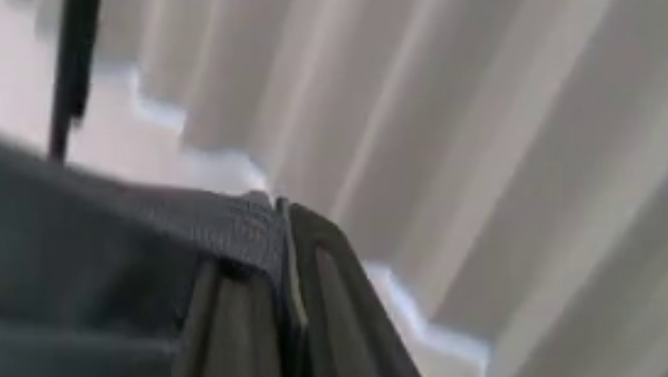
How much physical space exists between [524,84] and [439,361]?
540 mm

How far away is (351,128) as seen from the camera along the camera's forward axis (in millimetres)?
1544

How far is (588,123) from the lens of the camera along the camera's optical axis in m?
1.255

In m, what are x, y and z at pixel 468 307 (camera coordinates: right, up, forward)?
(0.242, -0.221, 1.504)

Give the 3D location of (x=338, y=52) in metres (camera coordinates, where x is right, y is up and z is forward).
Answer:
(0.003, 0.243, 1.467)

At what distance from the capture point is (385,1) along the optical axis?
1394 mm

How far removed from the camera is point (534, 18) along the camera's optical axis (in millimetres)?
1265

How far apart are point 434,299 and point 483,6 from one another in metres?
0.545

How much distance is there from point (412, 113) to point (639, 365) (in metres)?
0.547

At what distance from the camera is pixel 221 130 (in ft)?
5.672

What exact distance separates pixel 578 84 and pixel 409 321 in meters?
0.556

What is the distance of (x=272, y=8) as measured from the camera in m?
1.555

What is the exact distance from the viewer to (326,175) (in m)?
1.613

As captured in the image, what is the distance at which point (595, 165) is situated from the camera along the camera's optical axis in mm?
1277

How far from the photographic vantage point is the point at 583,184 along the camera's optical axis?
129.8 cm

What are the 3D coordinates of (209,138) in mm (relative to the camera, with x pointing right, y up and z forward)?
(-278, 111, 1735)

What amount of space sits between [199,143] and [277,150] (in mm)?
196

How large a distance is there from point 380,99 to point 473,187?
0.224 metres
